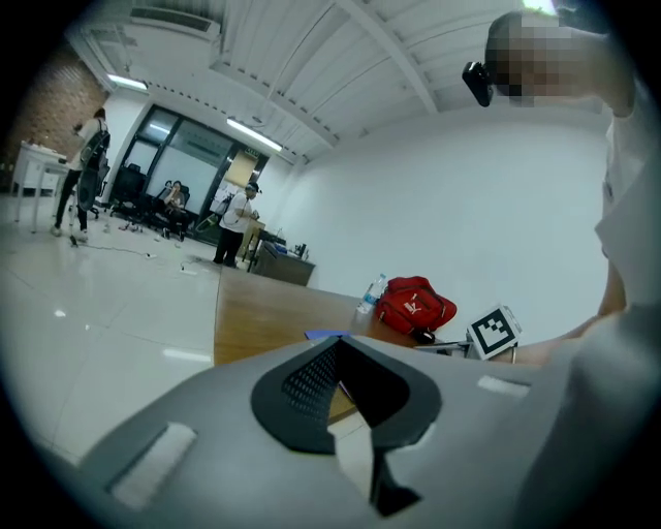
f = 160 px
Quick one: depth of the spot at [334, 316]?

0.54 m.

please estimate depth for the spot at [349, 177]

1.81 m.

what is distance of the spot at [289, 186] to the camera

3.33 m.

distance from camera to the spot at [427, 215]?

0.98 m.

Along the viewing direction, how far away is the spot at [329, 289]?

1.51 m.

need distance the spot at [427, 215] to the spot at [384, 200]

0.44 m.

